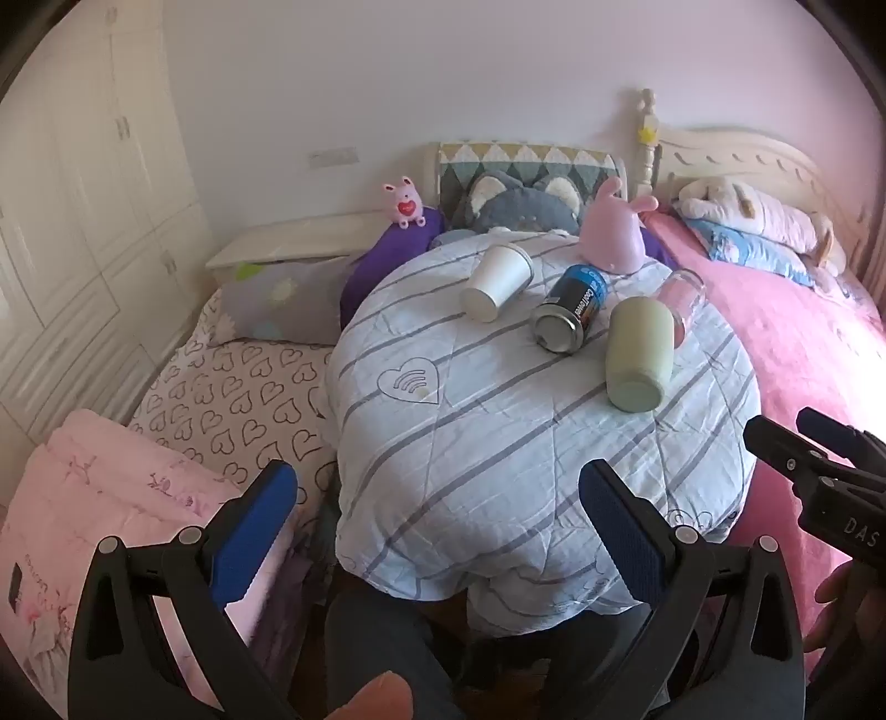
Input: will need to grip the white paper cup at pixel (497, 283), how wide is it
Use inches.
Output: I'd say 2.2 in.
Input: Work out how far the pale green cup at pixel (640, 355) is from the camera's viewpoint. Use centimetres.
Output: About 26.6 cm from the camera.
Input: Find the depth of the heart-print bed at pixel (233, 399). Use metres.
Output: Maybe 0.919 m.
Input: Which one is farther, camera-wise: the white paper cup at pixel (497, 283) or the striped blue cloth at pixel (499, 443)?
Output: The white paper cup, I'd say.
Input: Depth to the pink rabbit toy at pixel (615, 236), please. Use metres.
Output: Maybe 0.431 m.
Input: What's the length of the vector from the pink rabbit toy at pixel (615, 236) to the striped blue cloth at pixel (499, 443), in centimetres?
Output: Roughly 36.7 cm in a straight line.
